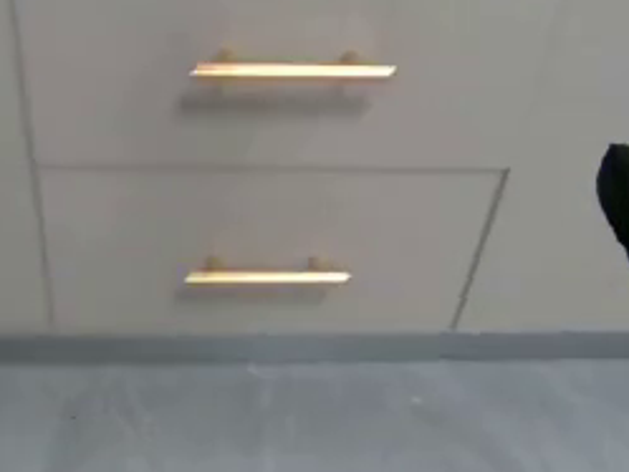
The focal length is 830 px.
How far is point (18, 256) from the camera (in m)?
0.773
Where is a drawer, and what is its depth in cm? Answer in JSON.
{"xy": [392, 225], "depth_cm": 78.3}
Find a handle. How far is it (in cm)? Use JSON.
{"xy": [319, 273], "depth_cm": 81.0}
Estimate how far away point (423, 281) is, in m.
0.840
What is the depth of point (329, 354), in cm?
90.4
